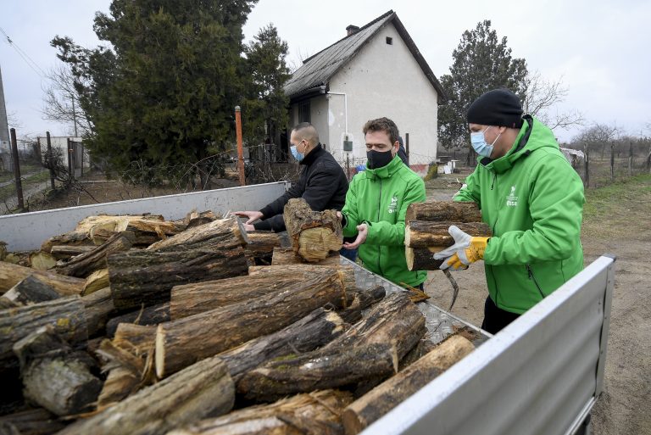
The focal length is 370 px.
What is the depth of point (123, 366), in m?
1.447
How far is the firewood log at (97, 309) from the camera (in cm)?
191.8
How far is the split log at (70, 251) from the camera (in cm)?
270.7
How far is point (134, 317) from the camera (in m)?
1.833
